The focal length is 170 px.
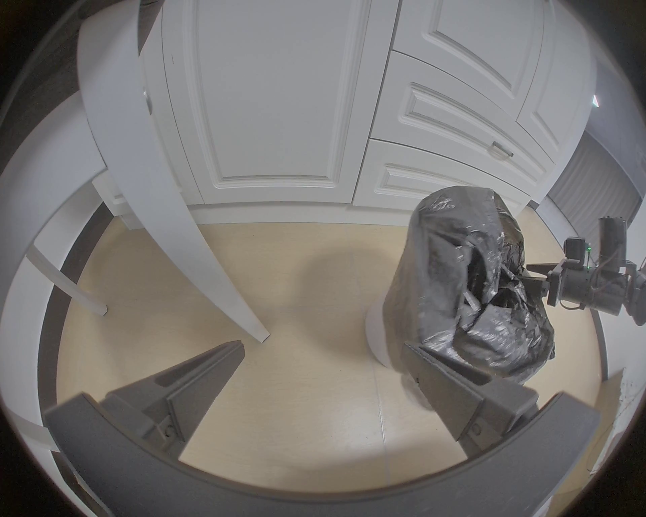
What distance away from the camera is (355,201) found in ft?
1.469

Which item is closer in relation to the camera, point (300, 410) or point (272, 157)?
point (300, 410)

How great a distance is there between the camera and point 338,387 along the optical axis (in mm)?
282

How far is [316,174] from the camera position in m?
0.378

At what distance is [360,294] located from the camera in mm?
400

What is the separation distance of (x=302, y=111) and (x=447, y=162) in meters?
0.367

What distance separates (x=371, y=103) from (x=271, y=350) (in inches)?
20.19

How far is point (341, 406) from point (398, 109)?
0.578 m

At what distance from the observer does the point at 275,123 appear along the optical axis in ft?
0.907

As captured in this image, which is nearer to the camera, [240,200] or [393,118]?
[393,118]

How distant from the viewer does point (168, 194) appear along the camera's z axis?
0.069m

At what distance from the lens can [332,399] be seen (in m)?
0.268

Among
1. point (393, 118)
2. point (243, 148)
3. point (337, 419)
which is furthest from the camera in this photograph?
point (243, 148)

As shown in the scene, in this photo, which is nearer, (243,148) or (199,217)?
(243,148)

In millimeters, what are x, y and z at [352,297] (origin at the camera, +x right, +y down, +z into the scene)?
(69, 88, 394)

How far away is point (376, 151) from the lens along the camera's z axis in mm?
336

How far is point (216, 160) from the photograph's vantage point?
1.043ft

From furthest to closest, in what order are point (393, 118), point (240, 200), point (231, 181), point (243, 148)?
point (240, 200), point (231, 181), point (243, 148), point (393, 118)

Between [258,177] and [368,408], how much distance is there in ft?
1.775

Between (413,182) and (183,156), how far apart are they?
560 mm

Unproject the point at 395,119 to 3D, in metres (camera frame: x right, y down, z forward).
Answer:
(0.147, -0.282, 0.278)

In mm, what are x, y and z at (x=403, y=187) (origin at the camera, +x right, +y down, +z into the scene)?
(215, -191, 418)

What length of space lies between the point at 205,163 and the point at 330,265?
15.21 inches
